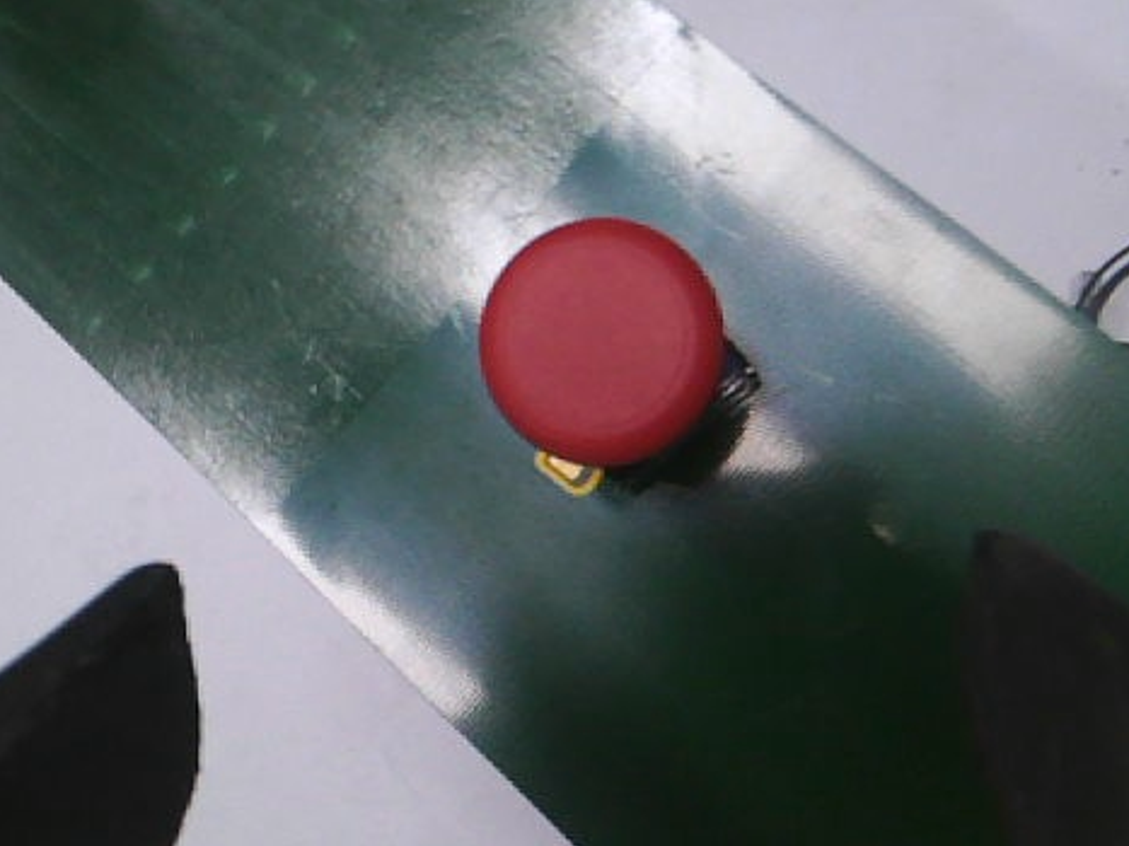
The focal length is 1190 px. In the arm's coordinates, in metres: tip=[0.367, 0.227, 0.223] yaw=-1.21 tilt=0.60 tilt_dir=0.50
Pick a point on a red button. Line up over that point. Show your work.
Red button: pixel (603, 322)
Spot straight below the gripper: (656, 620)
Gap right in the picture: about -0.002 m
Gap up in the picture: about 0.041 m
Picture right, in the arm's axes = (cos(yaw), sin(yaw)) = (cos(-1.21), sin(-1.21)) = (0.353, -0.936)
Picture up, in the arm's axes = (-sin(yaw), cos(yaw)) = (0.936, 0.353)
Move = gap right * picture right + gap up * picture up = -0.002 * (0.353, -0.936) + 0.041 * (0.936, 0.353) = (0.038, 0.016) m
Goal = tip + move = (0.367, 0.227) + (0.038, 0.016) = (0.405, 0.243) m
Distance to move = sqrt(0.038^2 + 0.016^2) = 0.041 m
Lined up before moving (within 0.02 m)? 0.041 >= 0.02, so no
